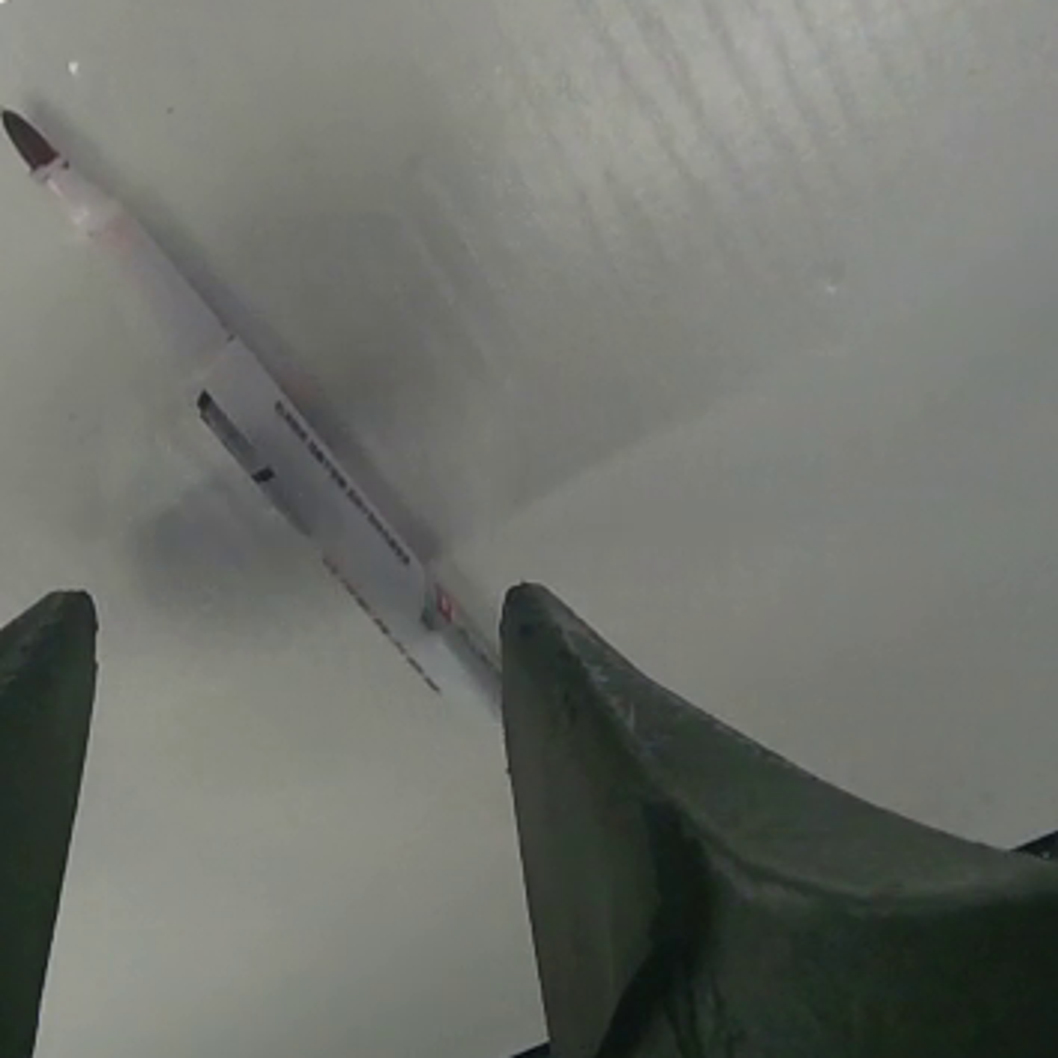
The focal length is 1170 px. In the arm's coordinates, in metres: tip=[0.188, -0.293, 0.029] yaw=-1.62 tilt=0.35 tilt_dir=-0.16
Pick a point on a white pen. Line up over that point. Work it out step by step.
White pen: at (237, 396)
Going straight down, the gripper lands at: (297, 544)
Gap right in the picture ≈ -0.007 m
Gap up in the picture ≈ 0.025 m
Picture right, in the arm's axes = (cos(yaw), sin(yaw)) = (cos(-1.62), sin(-1.62)) = (-0.049, -0.999)
Picture up, in the arm's axes = (-sin(yaw), cos(yaw)) = (0.999, -0.049)
Move = gap right × picture right + gap up × picture up = -0.007 × (-0.049, -0.999) + 0.025 × (0.999, -0.049) = (0.025, 0.006) m
Goal = tip + move = (0.188, -0.293) + (0.025, 0.006) = (0.213, -0.287) m
Distance to move = √(0.025² + 0.006²) = 0.026 m
Lined up before moving (within 0.02 m)? 0.026 ≥ 0.02, so no
